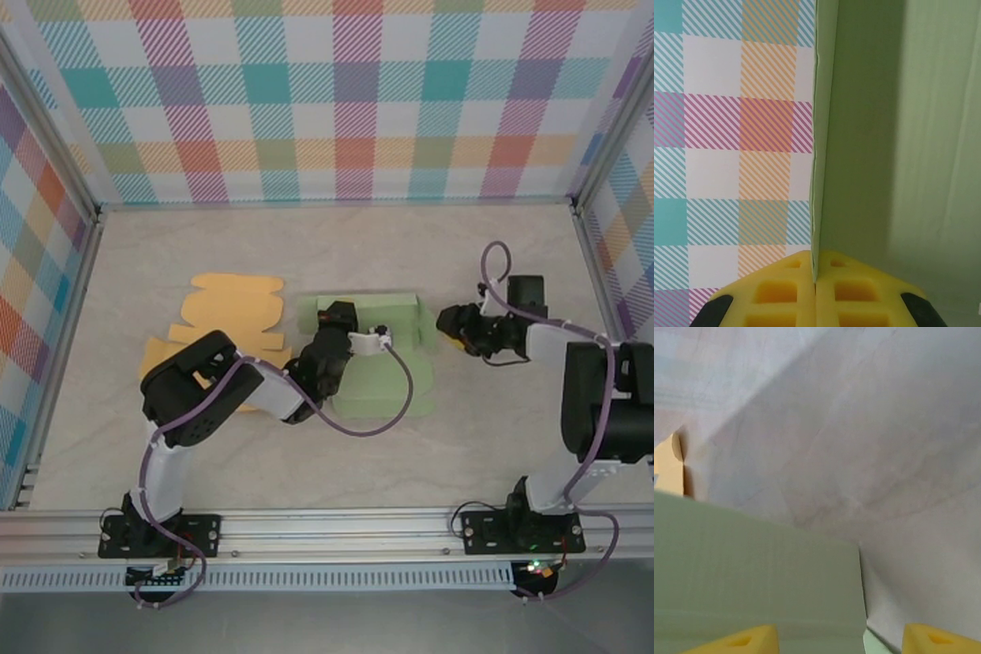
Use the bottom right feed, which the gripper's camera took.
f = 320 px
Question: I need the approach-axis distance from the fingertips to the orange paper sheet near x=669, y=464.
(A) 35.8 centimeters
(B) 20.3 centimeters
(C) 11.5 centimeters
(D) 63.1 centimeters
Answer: A

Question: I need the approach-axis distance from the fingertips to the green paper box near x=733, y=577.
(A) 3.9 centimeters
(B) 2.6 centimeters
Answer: B

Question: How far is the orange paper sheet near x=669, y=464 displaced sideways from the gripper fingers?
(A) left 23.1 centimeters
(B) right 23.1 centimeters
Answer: A

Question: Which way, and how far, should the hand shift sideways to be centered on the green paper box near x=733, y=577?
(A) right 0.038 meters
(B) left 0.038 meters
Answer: B

